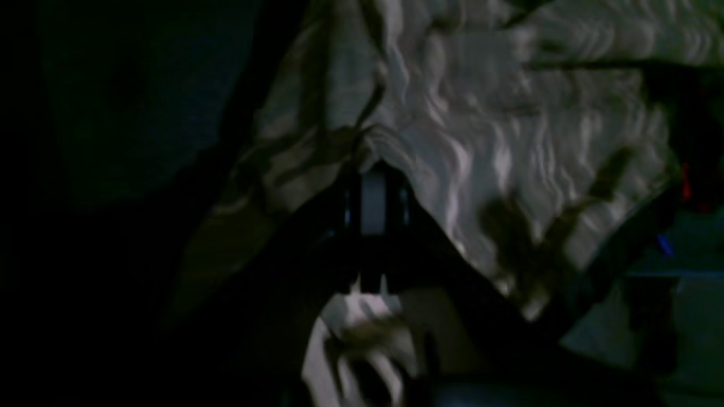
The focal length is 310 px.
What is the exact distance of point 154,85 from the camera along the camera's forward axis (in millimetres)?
148

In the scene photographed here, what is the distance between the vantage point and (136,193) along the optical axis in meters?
0.142

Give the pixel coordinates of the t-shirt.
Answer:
(497, 152)

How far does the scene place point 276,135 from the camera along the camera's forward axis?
0.536 feet

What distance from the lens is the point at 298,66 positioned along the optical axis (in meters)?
0.169

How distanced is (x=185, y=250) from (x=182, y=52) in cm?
10.0

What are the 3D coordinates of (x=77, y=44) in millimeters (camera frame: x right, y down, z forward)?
(-131, -73, 136)

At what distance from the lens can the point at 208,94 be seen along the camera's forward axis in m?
0.159

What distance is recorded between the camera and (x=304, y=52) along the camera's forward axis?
0.170 m

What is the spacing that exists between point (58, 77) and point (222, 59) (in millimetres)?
70

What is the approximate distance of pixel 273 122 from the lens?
0.164m

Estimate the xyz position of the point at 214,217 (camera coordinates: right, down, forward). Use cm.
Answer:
(-7.7, 0.6, 15.3)

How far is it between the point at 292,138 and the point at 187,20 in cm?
8.0

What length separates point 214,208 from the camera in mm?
154
